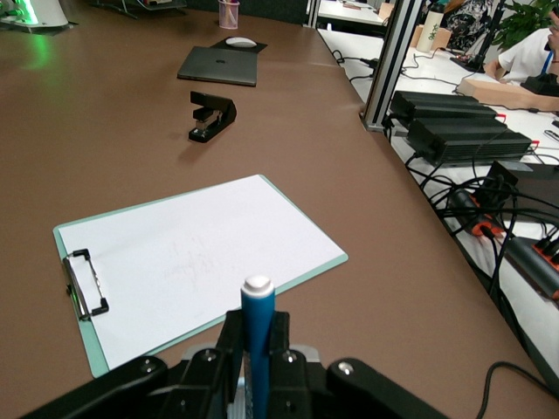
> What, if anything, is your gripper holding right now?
My gripper is holding a blue marker with a white end.
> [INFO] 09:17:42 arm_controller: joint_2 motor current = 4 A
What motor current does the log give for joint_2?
The log gives a motor current of 4 A for joint_2.
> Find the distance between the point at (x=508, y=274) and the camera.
about 47.5 cm
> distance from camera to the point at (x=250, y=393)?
about 16.2 cm
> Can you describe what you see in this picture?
A gripper holding a blue marker is over a brown table with a clipboard of white paper, a black stapler and a dark flat device, while black boxes and tangled cables sit on a white desk to the right.
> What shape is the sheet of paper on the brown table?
The sheet of paper is rectangular.
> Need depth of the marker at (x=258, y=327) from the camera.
about 14.8 cm
